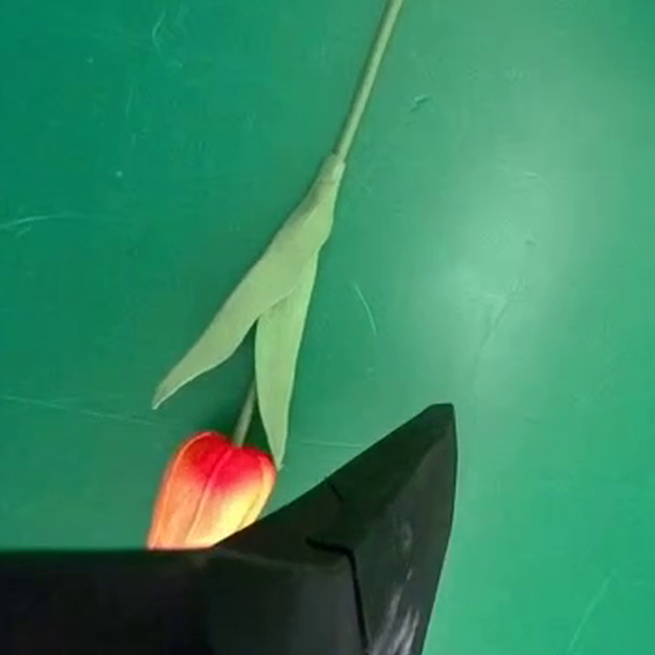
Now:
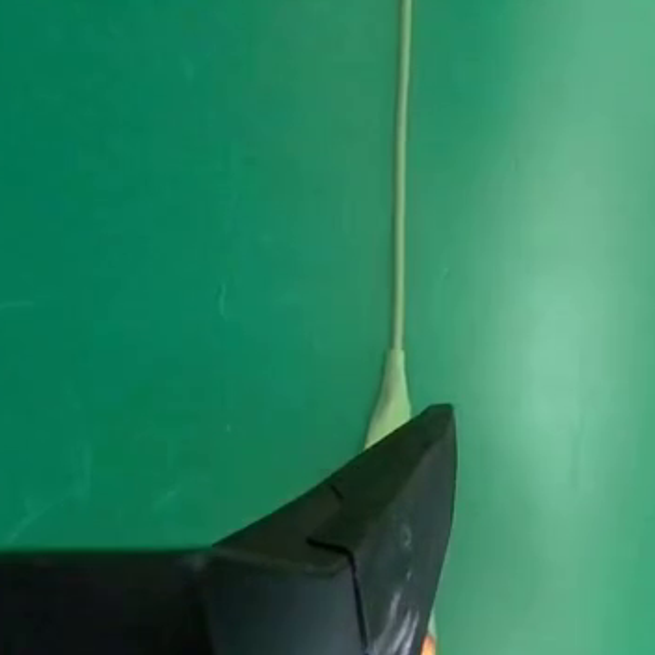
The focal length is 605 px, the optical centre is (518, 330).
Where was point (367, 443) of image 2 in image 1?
[274, 248]
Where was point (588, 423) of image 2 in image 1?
[510, 313]
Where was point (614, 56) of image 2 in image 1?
out of view
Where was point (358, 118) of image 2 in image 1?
out of view
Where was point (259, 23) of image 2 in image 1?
out of view
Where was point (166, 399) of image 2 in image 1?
[57, 116]
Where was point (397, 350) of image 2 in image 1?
[339, 164]
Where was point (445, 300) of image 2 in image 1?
[409, 132]
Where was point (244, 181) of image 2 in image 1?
out of view
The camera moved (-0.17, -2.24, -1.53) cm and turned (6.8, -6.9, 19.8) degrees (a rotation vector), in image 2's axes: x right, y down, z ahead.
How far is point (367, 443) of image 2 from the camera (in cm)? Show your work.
In image 1: (274, 248)
Lens distortion: small
With the camera's turn undone = (274, 248) rotated by (-6.8, 6.9, -19.8) degrees = (354, 392)
Parallax in y = 392 - 443 = -51 px
Pixels from centre = 392 - 330 = 62 px
Depth = (focal length × move down - pixels from centre × move ahead) / parallax = (605 × (-2.24) - 62 × (-1.53)) / (-51) = (-1355.2 - (-94.86)) / (-51) = -1260.34 / (-51) = 24.7 cm
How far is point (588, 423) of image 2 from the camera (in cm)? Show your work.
In image 1: (510, 313)
Lens distortion: small
With the camera's turn undone = (510, 313) rotated by (-6.8, 6.9, -19.8) degrees = (589, 375)
Parallax in y = 375 - 423 = -48 px
Pixels from centre = 375 - 330 = 45 px
Depth = (focal length × move down - pixels from centre × move ahead) / parallax = (605 × (-2.24) - 45 × (-1.53)) / (-48) = (-1355.2 - (-68.85)) / (-48) = -1286.35 / (-48) = 26.8 cm
